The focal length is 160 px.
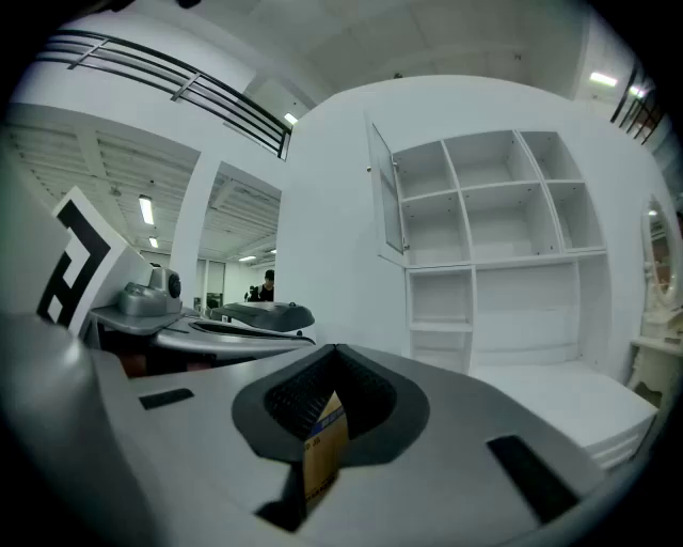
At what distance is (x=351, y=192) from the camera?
114.7 cm

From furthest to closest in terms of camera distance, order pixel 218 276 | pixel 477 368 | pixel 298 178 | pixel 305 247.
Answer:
pixel 218 276 → pixel 298 178 → pixel 305 247 → pixel 477 368

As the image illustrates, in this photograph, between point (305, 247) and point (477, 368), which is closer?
point (477, 368)

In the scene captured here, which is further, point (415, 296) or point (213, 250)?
point (213, 250)

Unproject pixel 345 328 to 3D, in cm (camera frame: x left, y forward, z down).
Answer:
(-3.6, 104.8, 40.3)

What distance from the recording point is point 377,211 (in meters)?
0.448

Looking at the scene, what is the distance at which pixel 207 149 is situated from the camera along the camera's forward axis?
1029mm

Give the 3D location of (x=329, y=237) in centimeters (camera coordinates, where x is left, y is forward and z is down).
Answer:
(8.2, 122.6, -23.9)

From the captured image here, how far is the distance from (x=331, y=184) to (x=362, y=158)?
333mm

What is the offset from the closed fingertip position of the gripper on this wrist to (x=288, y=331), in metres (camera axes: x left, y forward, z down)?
(0.264, 0.694, 0.281)

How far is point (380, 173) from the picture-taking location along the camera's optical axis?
1.703ft

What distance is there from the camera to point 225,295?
509.4cm

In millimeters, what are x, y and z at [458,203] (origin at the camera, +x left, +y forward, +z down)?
(-531, 599, -292)

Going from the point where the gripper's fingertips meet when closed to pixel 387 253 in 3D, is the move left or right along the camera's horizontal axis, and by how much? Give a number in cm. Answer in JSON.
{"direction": "right", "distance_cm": 15.1}

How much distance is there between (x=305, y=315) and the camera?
3.060ft

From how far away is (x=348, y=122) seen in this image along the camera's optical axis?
127.7 centimetres

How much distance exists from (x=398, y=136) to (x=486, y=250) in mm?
977

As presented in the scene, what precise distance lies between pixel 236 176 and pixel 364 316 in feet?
6.088

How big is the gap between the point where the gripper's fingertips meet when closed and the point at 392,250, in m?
0.456

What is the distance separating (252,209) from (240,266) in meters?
3.883

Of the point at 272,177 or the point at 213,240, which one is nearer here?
the point at 272,177

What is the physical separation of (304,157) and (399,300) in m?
1.777

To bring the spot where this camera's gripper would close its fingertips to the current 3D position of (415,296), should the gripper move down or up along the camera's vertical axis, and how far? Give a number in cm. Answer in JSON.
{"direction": "down", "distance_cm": 9.9}

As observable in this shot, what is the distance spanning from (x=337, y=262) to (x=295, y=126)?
2.345 m

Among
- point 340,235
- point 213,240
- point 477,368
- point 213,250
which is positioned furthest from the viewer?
point 213,250

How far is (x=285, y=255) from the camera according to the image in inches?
60.37

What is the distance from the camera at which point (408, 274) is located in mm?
657
